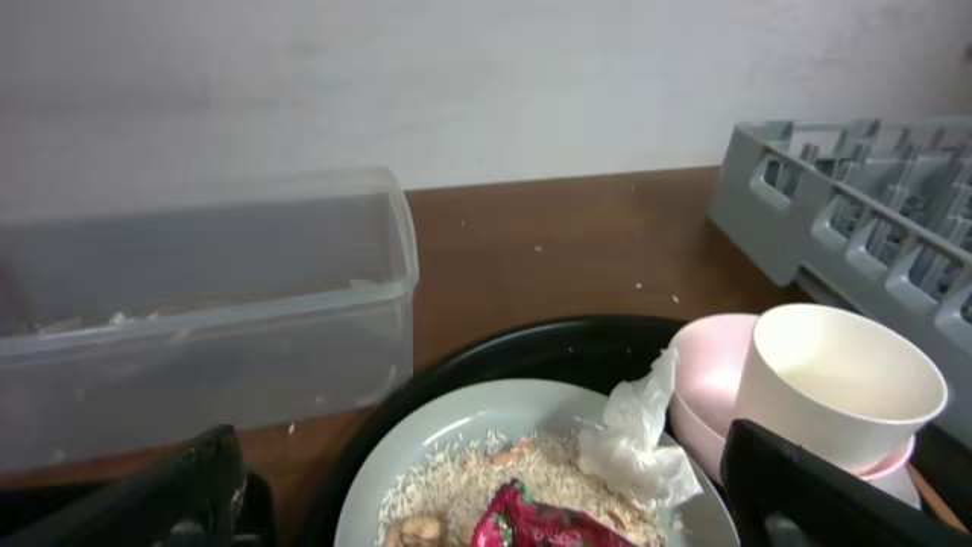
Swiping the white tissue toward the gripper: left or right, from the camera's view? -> Left
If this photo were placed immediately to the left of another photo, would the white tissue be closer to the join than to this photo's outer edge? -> Yes
